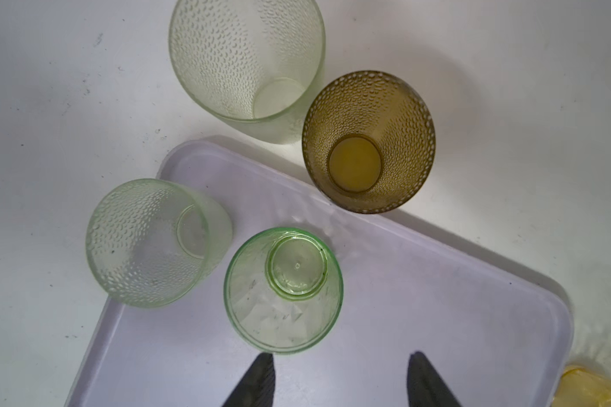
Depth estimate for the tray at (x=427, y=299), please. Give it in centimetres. roughly 26.0 centimetres
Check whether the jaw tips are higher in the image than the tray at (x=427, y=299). no
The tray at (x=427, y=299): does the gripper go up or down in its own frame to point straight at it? down
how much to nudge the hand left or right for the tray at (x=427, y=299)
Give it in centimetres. 7.9 centimetres to the right
